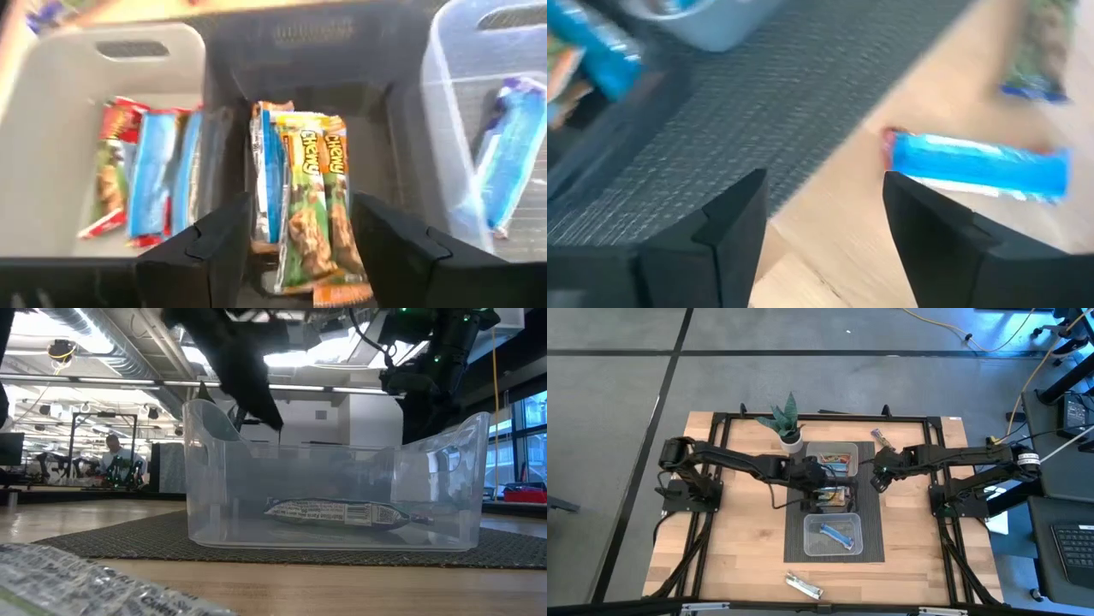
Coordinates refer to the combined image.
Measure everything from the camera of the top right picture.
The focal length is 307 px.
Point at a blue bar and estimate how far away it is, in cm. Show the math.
Pixel: (981, 168)
Endpoints: (891, 157), (1070, 177)
Span in pixels = √((1070 - 891)² + (177 - 157)²) = 180 px
Actual span ≈ 10.4 cm
Depth = focal length × actual span / span in pixels = 307 × 10.4 / 180 = 17.7 cm
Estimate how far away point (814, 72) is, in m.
0.206
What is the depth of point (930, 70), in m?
0.207
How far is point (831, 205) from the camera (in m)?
0.205
